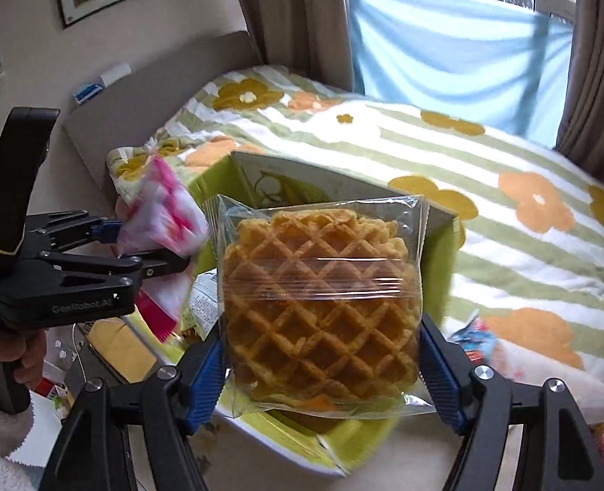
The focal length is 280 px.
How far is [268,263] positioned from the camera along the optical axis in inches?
3.71

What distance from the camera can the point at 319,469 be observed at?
121mm

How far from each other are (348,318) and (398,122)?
3.212 feet

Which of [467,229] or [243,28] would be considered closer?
[467,229]

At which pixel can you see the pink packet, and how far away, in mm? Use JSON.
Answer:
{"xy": [165, 213], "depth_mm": 163}

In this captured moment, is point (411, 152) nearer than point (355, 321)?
No

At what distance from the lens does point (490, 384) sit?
57 mm

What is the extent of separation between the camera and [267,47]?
3.939ft

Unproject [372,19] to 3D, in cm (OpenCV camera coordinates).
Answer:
(31.1, -108.4, 95.0)

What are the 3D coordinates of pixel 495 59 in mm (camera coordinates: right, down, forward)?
(835, -830, 777)

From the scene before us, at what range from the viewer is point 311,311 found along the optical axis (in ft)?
0.287

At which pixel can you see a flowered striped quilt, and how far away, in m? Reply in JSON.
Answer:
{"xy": [525, 217], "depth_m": 0.550}

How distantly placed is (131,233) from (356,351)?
0.155 m

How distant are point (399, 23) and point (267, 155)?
1.192 metres

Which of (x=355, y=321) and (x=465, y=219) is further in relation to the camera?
(x=465, y=219)

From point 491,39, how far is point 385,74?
581 mm

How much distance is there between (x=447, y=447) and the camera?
0.188 metres

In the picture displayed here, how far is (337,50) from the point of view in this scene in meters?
1.109

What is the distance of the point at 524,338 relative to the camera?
0.342 metres
